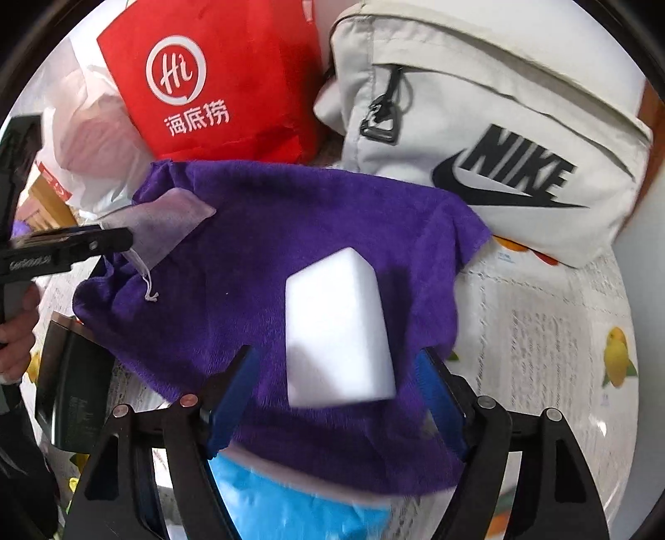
Measure how much further back the point at 132,193 is relative to the point at 373,139.
9.1 centimeters.
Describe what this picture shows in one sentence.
A black gripper is over a cluttered table where a white block rests on a purple towel, with a red bag, a Nike bag and a blue packet around it, while another gripper on the left holds a small mesh pouch.
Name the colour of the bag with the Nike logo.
Light grey or off-white
What distance is the purple towel at 291,233 from the camera at?
21.3 centimeters, roughly.
The point at 308,304 or the point at 493,223, which one's closer?
Going with the point at 308,304.
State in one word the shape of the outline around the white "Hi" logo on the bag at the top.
Circle
